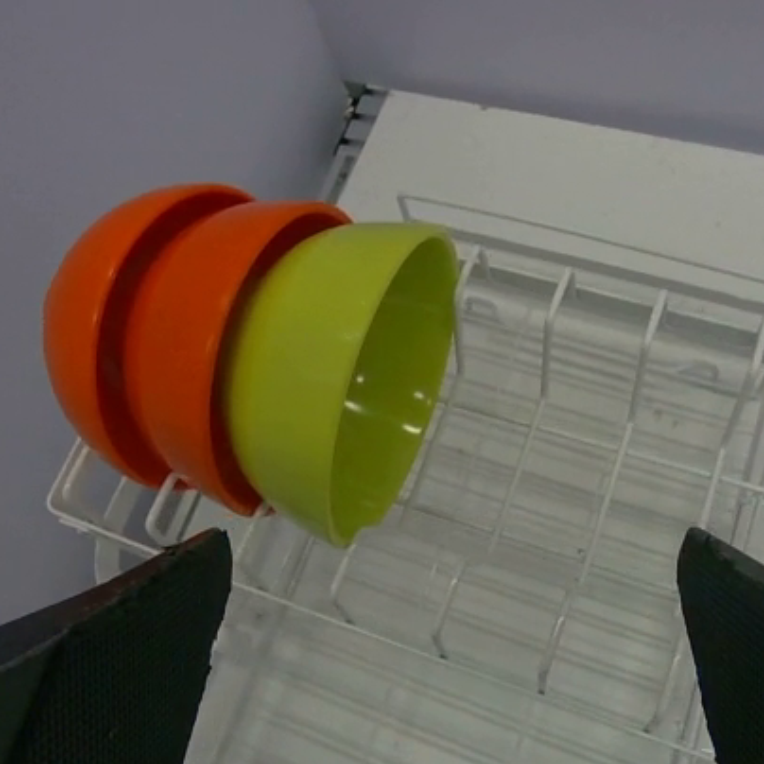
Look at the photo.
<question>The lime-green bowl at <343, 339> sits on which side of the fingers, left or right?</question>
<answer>Left</answer>
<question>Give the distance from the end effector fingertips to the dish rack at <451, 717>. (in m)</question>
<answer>0.363 m</answer>
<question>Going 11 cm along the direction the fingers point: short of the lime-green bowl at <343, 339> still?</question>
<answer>No</answer>
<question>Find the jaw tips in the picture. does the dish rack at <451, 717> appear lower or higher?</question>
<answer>Lower</answer>
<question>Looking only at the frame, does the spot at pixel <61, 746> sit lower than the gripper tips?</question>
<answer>Yes</answer>
